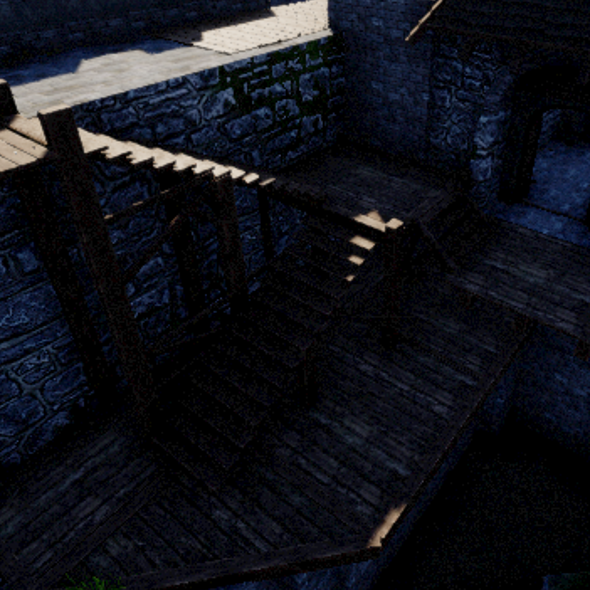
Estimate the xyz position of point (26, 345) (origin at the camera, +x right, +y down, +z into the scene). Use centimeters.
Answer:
(-447, 77, 1020)

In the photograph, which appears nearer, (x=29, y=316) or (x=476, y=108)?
(x=29, y=316)

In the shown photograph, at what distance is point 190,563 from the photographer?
9398mm

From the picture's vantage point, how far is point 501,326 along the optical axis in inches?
500

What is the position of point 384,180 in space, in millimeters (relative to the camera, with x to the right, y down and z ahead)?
(2138, -2727, 12327)

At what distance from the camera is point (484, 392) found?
1120 centimetres

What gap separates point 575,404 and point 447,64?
9221mm

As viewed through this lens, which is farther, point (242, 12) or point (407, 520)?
point (242, 12)

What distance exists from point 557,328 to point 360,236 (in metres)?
4.17

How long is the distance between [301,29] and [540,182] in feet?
24.3

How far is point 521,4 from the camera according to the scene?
904 cm

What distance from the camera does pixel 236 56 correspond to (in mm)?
11031

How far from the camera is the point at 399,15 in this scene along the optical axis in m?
11.3

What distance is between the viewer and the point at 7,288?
374 inches

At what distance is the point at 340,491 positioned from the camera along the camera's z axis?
9955mm

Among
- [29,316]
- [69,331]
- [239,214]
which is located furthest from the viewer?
[239,214]

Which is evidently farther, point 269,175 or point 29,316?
point 269,175

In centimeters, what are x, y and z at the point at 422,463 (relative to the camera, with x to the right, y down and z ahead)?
(242, 306, 1014)

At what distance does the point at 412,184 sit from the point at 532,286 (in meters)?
3.67

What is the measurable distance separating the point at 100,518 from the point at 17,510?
4.77 feet

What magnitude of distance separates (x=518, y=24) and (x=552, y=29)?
0.65 meters

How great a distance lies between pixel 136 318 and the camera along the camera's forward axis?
11.7 metres

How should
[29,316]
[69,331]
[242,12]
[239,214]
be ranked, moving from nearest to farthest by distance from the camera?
[29,316]
[69,331]
[239,214]
[242,12]
